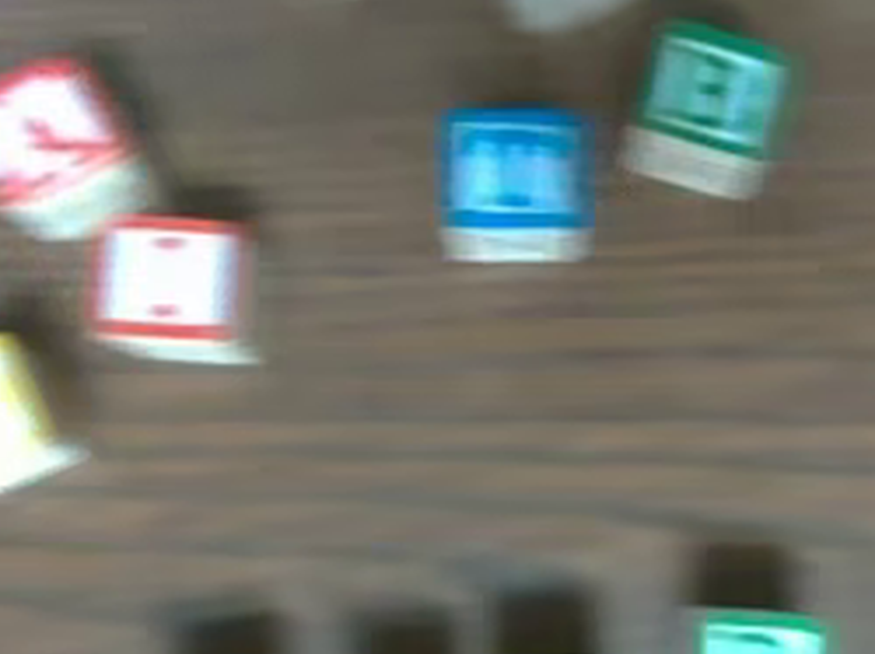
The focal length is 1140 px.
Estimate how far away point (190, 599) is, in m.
0.296
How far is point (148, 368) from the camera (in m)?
0.298
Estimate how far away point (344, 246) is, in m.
0.304
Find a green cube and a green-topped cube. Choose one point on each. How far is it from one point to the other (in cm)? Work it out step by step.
Green cube: pixel (761, 645), depth ≈ 27.7 cm
Green-topped cube: pixel (715, 96), depth ≈ 28.2 cm
Offset across the image ≈ 13.6 cm
Depth offset = 28.2 - 27.7 = 0.5 cm
Distance = sqrt(offset across the image^2 + depth offset^2) = sqrt(13.6^2 + 0.5^2) = 13.6 cm
